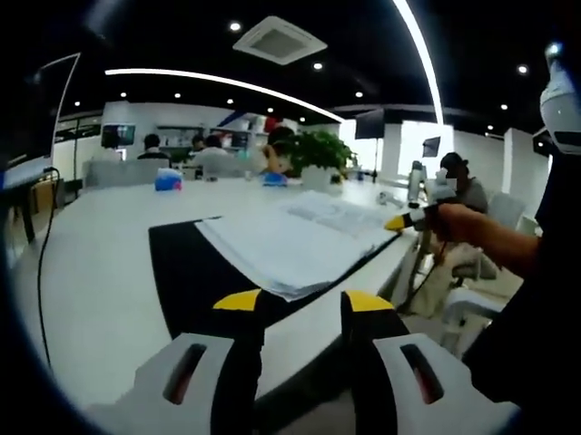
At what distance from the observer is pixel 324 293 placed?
198 mm

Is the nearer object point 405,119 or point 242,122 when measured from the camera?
point 405,119

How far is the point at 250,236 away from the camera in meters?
0.32

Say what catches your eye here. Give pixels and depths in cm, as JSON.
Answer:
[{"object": "document", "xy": [290, 245], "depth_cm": 30.2}]

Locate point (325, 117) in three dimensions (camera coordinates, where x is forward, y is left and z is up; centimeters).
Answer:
(591.1, -89.1, 320.4)

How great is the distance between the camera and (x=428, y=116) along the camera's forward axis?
4049mm

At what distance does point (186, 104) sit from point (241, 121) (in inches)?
73.36

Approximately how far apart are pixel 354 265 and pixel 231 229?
227mm

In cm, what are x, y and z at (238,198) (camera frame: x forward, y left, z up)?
(64.3, 21.1, 4.8)

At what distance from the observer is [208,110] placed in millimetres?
4562

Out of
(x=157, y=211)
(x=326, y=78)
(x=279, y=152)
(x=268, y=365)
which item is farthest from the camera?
(x=326, y=78)

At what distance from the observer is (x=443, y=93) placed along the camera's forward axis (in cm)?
272.5

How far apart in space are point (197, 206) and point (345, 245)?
416 millimetres

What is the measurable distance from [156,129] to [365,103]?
578.4cm

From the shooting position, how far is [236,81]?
3182 mm

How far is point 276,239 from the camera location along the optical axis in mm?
316

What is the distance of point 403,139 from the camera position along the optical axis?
15.189 ft

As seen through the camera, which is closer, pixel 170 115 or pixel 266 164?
pixel 266 164
